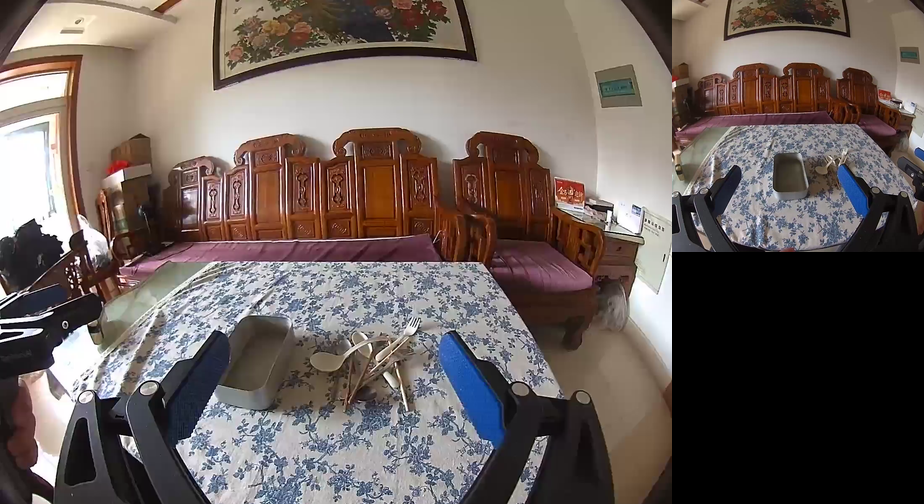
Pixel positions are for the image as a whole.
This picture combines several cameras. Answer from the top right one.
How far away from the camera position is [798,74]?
1.456m

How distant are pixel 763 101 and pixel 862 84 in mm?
1441

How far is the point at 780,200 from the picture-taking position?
1.176ft

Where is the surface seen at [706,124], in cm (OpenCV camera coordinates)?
(-116.8, -3.5, 120.1)

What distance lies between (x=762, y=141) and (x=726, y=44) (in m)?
1.631

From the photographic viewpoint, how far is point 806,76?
1468 millimetres

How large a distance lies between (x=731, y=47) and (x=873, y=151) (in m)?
2.019

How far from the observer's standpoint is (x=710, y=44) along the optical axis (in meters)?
1.156

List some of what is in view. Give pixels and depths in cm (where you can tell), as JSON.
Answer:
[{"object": "grey metal tray", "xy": [790, 175], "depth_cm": 47.5}, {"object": "glass table", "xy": [698, 151]}]

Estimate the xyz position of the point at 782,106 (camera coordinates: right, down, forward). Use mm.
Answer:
(-196, -260, 1535)

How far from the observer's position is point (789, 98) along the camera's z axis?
1.516 meters

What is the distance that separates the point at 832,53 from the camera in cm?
139.5

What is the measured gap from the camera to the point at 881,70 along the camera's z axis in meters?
1.464

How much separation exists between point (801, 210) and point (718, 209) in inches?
14.03

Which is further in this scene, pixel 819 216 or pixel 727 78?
pixel 727 78

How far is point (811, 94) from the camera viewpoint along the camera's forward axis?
1517 mm

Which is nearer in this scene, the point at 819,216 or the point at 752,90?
the point at 819,216
